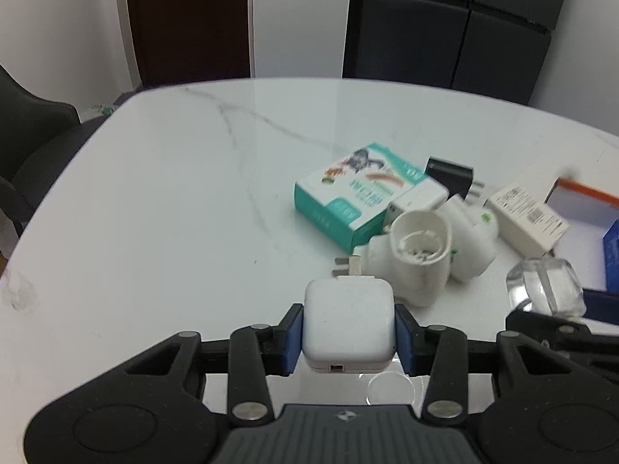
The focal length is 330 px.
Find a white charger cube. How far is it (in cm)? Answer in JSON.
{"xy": [349, 313], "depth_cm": 13.1}
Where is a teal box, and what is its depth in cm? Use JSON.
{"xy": [346, 199], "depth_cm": 25.0}
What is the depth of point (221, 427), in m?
0.06
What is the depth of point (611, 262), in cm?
25.7
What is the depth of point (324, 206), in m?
0.24
